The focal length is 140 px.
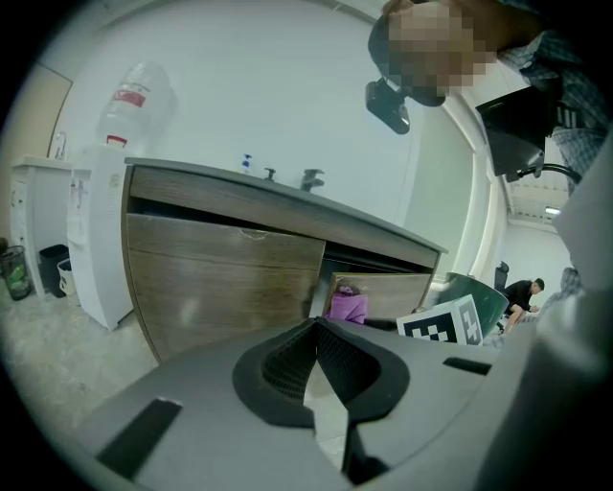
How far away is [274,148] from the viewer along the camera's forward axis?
0.599 metres

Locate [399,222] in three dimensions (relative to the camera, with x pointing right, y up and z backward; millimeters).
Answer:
(600, 161, -879)

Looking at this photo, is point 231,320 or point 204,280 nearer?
point 204,280

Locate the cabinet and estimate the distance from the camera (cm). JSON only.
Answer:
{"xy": [226, 278], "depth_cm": 22.6}

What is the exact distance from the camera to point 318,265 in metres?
0.270

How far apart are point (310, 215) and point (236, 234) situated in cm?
12.6

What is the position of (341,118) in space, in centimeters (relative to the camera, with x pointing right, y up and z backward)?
(16.9, 69.6, -63.1)

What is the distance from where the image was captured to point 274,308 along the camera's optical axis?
0.265 m

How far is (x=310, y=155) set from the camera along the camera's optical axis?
64.9 cm

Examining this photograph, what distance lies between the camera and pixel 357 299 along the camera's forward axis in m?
0.237

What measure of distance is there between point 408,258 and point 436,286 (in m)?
1.547

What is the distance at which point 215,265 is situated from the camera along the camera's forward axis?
21.6 cm

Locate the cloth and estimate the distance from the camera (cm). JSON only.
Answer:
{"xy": [349, 305], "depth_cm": 23.3}

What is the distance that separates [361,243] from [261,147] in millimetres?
641

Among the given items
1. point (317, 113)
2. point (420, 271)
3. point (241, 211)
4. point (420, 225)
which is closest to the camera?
point (241, 211)

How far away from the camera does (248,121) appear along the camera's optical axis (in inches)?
21.08

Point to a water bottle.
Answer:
[120,105]

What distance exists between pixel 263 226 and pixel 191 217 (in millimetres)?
124

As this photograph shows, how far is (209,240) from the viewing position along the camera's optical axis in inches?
8.07

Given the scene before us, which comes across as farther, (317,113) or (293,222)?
(317,113)
